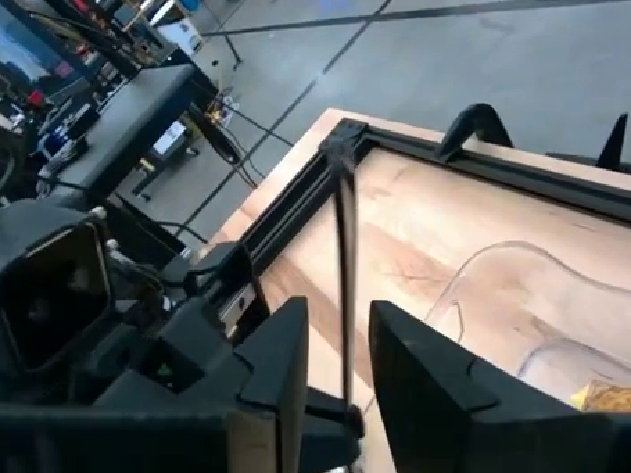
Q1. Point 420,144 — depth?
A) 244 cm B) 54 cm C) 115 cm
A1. B

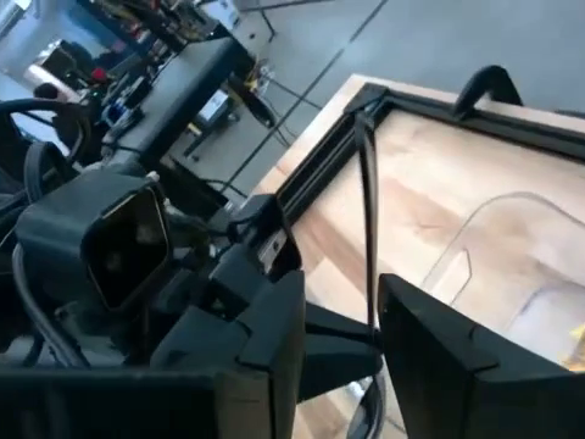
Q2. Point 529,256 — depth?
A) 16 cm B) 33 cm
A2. B

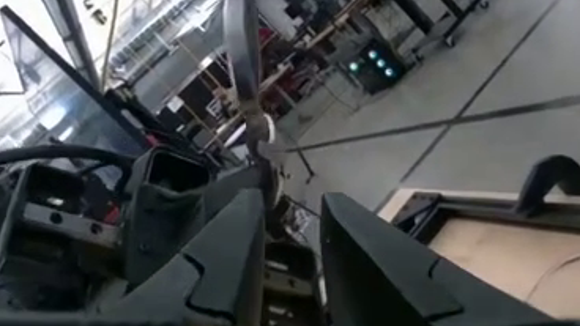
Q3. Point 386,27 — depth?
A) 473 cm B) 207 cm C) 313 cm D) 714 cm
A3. A

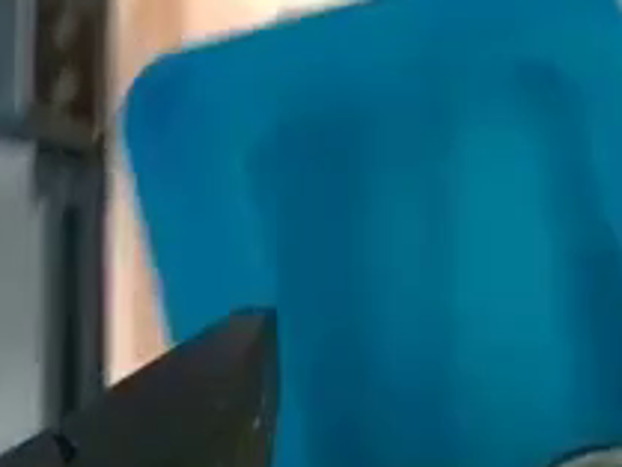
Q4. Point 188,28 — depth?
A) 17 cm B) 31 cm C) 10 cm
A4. B

